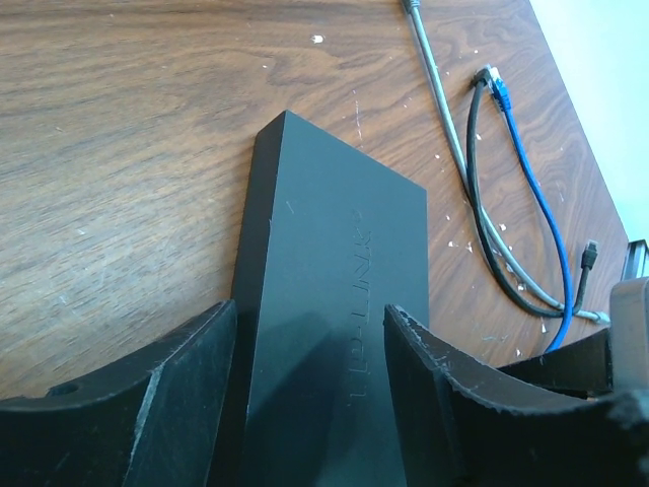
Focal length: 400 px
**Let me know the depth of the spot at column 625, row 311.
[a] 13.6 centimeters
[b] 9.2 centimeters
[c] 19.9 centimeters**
[b]

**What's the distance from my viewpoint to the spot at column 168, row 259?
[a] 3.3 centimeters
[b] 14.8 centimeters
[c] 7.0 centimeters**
[b]

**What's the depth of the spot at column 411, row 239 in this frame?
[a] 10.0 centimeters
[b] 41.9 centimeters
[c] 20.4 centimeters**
[c]

